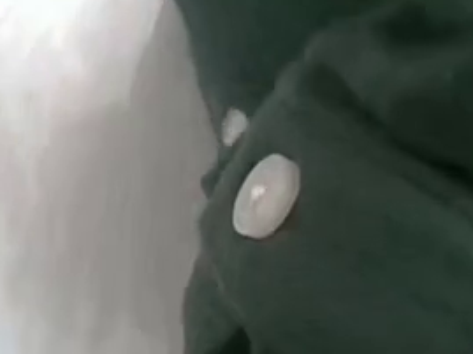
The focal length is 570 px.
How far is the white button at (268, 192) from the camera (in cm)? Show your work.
Real size ≈ 1.3 cm
Edge pixels: (245, 235), (288, 158)
Size in pixels = √((288 - 245)² + (235 - 158)²) = 88 px
Depth = focal length · real size / size in pixels = 570 · 1.3 / 88 = 8.4 cm
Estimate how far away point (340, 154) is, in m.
0.077
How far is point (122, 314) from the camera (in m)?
0.208
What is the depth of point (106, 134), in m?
0.237
